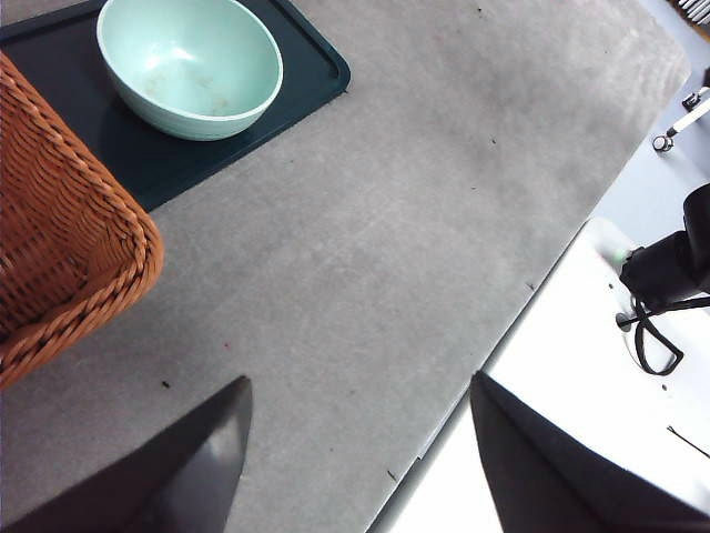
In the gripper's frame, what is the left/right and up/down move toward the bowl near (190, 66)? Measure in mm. left: 137, up: 80
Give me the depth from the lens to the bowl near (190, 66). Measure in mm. 398
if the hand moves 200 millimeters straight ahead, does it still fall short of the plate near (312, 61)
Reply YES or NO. YES
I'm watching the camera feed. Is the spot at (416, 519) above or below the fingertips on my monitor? below
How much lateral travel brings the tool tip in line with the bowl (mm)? left: 137
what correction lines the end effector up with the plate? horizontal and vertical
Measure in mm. left: 48, up: 85
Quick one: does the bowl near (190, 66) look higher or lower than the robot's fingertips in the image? higher
